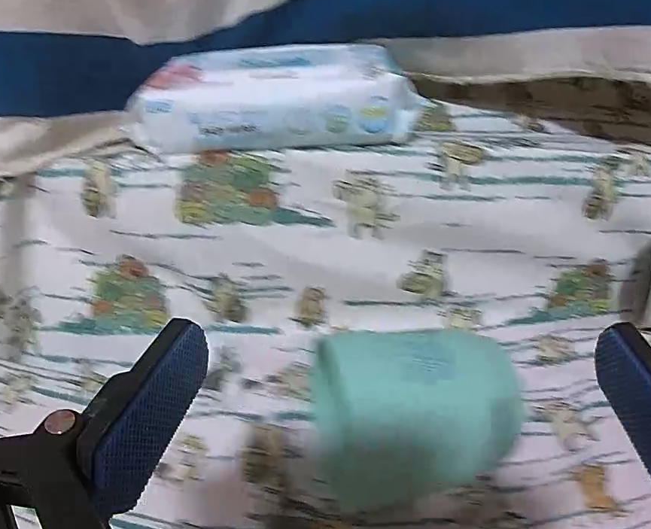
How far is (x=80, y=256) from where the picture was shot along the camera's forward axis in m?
0.346

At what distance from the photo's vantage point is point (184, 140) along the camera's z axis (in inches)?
12.15

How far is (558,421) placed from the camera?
0.854 ft

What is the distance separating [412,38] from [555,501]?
36.1 cm

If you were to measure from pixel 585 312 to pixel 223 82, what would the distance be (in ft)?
1.195

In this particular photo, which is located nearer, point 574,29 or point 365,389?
point 365,389

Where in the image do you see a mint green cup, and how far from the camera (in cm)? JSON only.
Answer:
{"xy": [418, 416], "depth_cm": 18.3}

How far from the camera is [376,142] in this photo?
32.1cm

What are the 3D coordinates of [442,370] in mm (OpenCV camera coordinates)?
(50, 48, 196)

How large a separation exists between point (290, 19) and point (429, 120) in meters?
0.156

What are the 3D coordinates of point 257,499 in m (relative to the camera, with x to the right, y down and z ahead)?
(-0.040, 0.127, 0.226)

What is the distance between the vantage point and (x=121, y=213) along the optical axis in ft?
1.052

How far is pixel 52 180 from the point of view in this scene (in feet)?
1.029

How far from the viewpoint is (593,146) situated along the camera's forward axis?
33.9 cm

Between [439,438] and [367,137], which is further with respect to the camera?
[367,137]

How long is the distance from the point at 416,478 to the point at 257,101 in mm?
246

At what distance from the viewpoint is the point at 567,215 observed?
335 millimetres

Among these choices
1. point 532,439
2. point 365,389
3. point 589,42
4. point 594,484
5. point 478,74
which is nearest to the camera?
point 365,389
